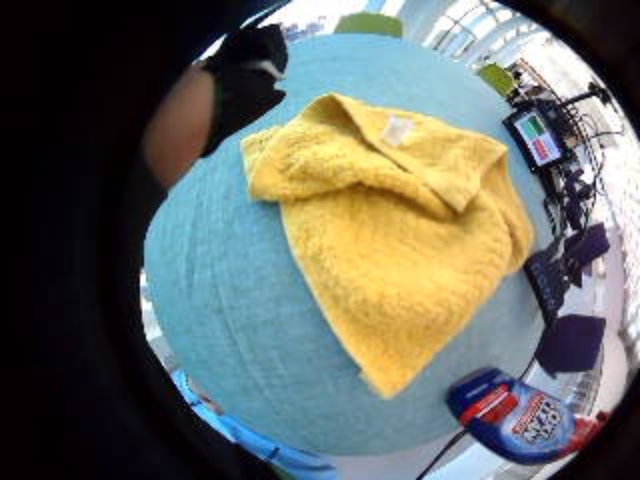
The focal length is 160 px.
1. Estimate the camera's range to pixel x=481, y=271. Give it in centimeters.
9.7 cm from the camera.
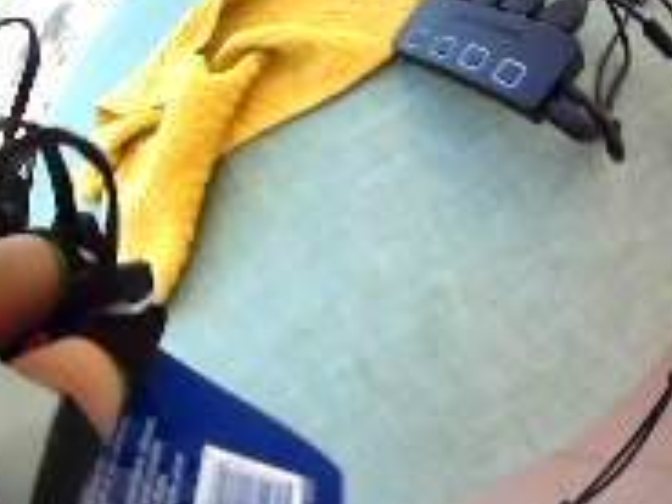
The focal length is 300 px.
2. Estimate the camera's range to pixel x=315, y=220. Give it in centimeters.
15.6 cm from the camera.
